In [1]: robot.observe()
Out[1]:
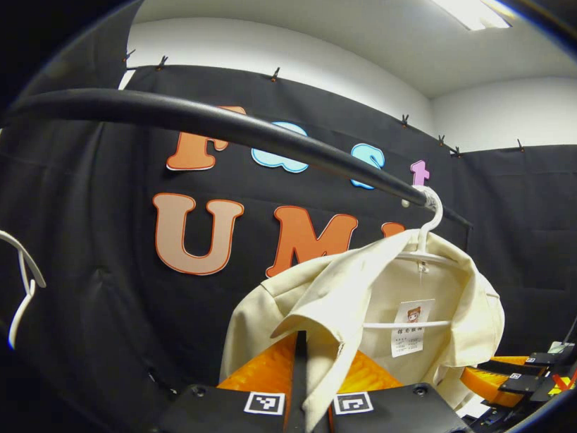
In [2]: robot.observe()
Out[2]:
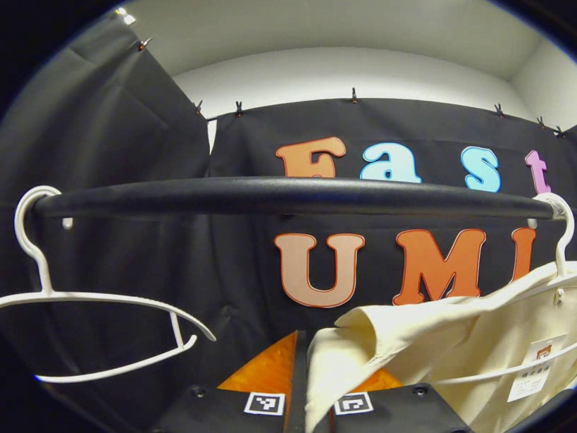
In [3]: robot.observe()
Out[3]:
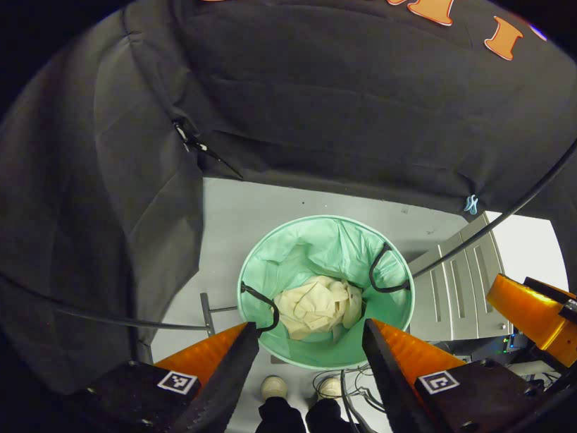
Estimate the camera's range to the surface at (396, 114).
Roughly 64.4 cm.
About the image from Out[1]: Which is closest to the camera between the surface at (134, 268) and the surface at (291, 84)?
The surface at (134, 268), by the look of it.
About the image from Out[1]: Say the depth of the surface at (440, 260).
It's roughly 23.4 cm from the lens.
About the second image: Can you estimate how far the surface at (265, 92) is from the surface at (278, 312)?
Around 129.2 cm, point to point.
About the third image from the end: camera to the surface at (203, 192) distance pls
About 81.4 cm from the camera.
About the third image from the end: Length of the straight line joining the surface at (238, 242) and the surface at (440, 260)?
I get 71.4 cm.
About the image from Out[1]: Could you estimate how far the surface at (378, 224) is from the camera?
It's about 101.4 cm away.
